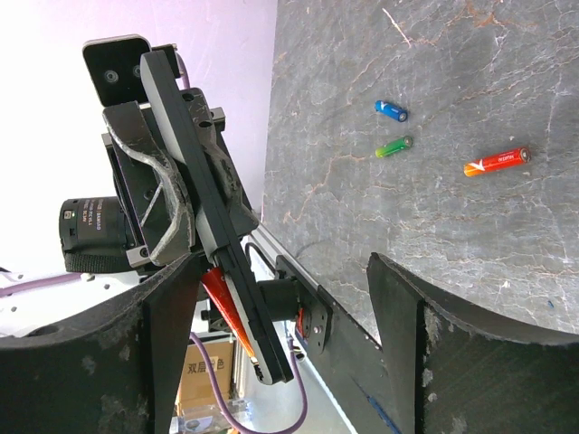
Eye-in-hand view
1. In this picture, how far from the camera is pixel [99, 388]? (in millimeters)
70 millimeters
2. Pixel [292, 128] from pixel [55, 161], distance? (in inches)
17.4 inches
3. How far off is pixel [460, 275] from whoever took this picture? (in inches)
10.6 inches
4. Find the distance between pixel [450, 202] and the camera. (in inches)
10.9 inches
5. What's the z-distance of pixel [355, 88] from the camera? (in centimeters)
40.0 centimeters
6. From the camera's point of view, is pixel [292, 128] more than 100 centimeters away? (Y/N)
N
